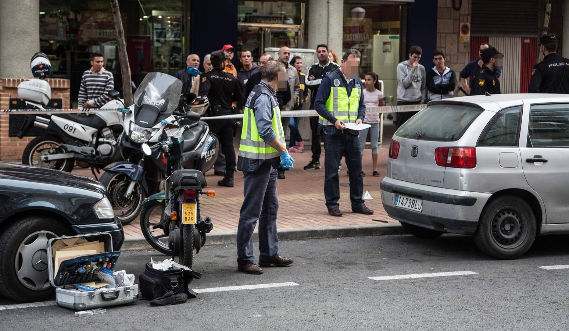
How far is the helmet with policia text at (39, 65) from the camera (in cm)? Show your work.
Opposite edges: (40, 52), (41, 79)
Actual size ≈ 37.8 cm
Size in the image = sqrt((41 - 40)^2 + (79 - 52)^2) = 27 px
Focal length ≈ 740 px
Depth = focal length * actual size / size in the image = 740 * 37.8 / 27 = 1036.0 cm
